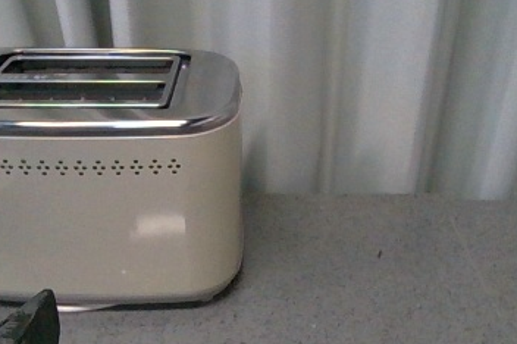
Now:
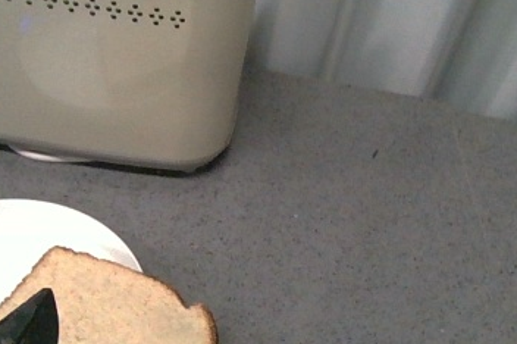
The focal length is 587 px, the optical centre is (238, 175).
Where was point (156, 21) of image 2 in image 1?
[155, 170]
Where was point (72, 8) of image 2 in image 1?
[82, 171]
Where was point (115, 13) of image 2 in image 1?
[119, 170]
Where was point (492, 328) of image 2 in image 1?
out of view
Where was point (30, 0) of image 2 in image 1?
[45, 171]
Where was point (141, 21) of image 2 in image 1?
[143, 173]
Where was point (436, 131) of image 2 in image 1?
[435, 222]
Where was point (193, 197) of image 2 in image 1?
[214, 324]
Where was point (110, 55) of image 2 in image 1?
[120, 206]
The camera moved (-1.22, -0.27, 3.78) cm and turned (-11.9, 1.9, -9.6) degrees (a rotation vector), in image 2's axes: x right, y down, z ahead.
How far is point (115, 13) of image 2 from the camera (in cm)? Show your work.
In image 1: (119, 170)
Lens distortion: small
With the camera's turn undone = (119, 170) rotated by (11.9, -1.9, 9.6) degrees = (108, 24)
Shift in y = 24 - 13 = 11 px
Pixels from centre = 24 - 175 = -151 px
Depth = (focal length × move down - pixels from centre × move ahead) / shift = (587 × (-0.27) - (-151) × 3.78) / 11 = (-158.49 - (-570.78)) / 11 = 412.29 / 11 = 37.5 cm
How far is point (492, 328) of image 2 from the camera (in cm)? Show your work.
In image 1: out of view, so can't triangulate
Depth by eye ≈ 41.4 cm
